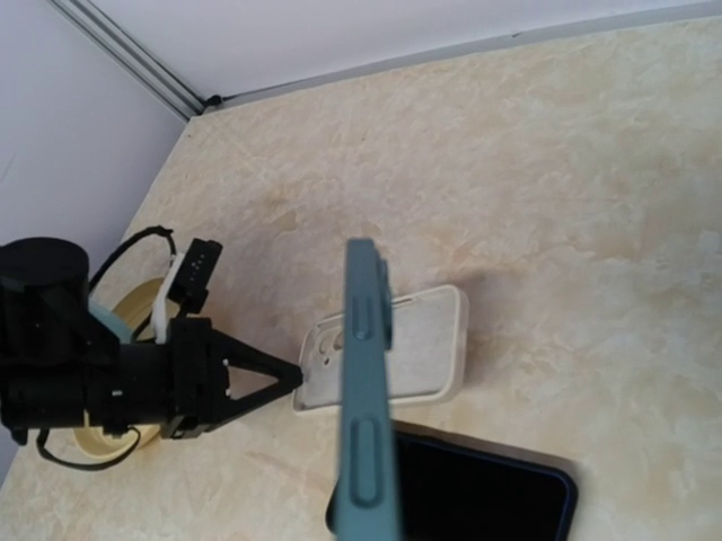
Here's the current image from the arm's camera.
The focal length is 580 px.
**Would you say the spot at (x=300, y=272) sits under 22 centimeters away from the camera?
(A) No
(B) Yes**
(A)

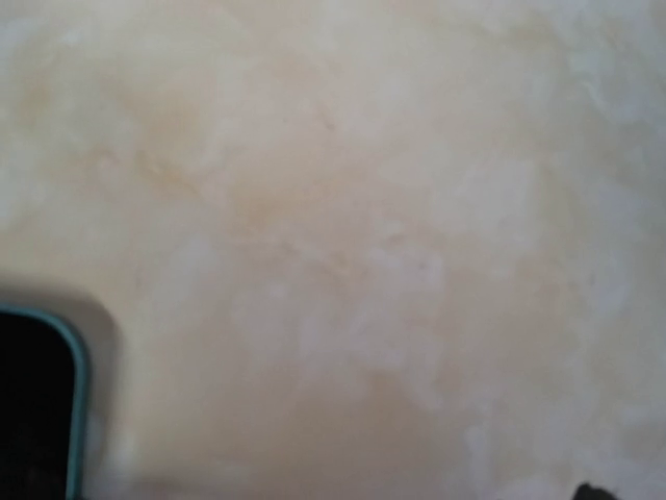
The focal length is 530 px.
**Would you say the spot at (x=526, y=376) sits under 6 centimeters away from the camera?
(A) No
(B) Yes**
(A)

